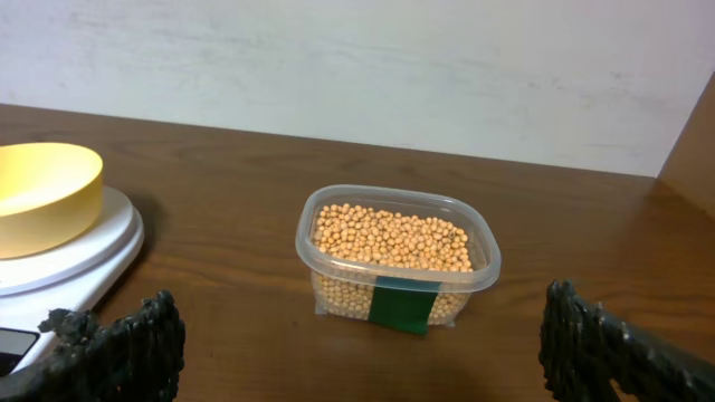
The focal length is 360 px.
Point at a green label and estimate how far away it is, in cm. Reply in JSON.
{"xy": [400, 307], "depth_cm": 27.4}
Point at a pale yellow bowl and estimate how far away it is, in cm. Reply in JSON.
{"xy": [50, 172], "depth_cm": 32.4}
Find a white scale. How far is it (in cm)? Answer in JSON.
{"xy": [60, 278], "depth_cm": 26.5}
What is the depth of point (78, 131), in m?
0.552
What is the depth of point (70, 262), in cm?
27.1
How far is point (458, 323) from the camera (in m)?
0.309
